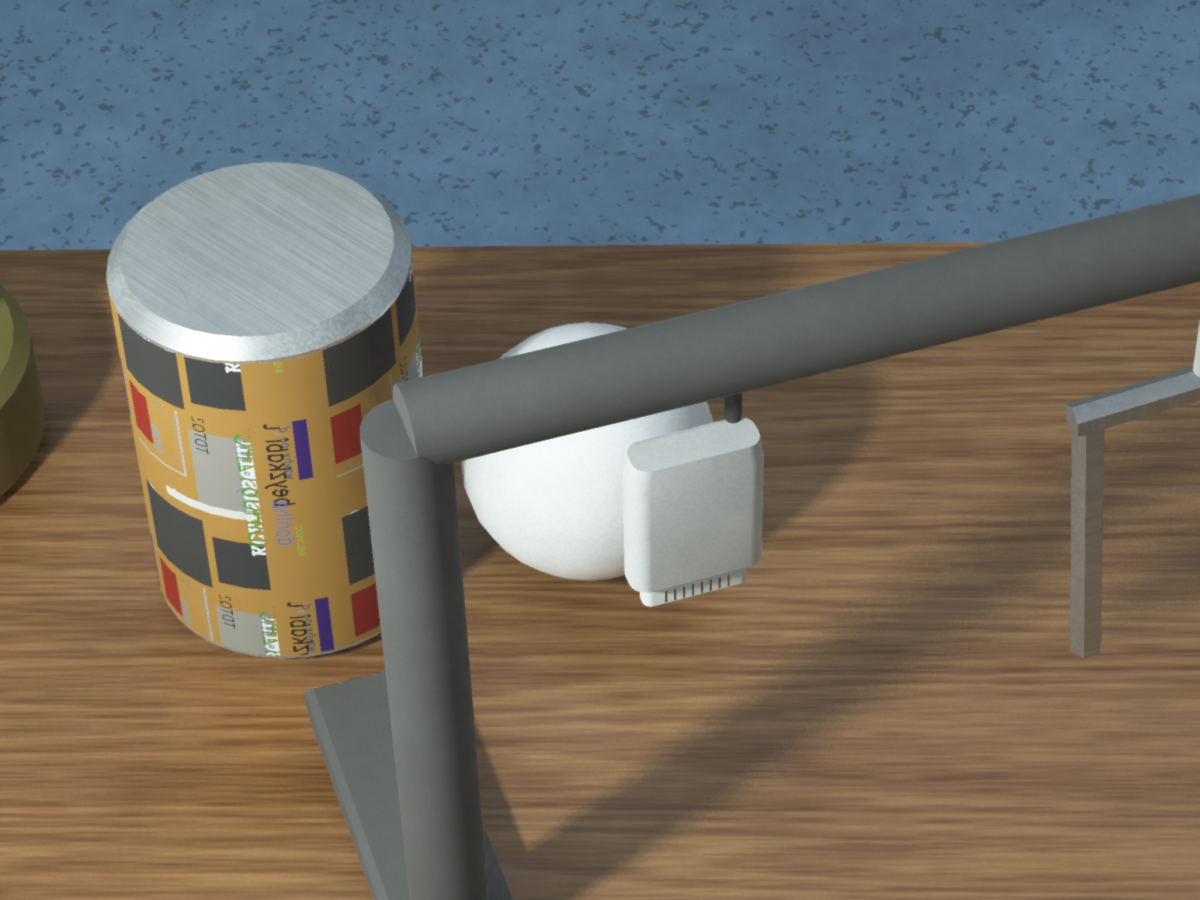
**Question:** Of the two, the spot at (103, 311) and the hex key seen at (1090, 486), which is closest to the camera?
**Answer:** hex key seen at (1090, 486)

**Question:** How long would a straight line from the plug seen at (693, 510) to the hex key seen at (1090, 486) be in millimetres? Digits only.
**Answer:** 101

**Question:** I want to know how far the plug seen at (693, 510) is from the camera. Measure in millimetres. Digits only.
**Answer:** 666

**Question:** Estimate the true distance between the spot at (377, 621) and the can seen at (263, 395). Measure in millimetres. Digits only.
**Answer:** 89

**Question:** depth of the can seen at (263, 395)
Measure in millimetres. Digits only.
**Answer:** 751

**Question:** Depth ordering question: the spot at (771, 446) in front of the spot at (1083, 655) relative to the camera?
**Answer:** no

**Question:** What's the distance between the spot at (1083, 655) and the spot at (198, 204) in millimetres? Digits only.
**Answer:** 241

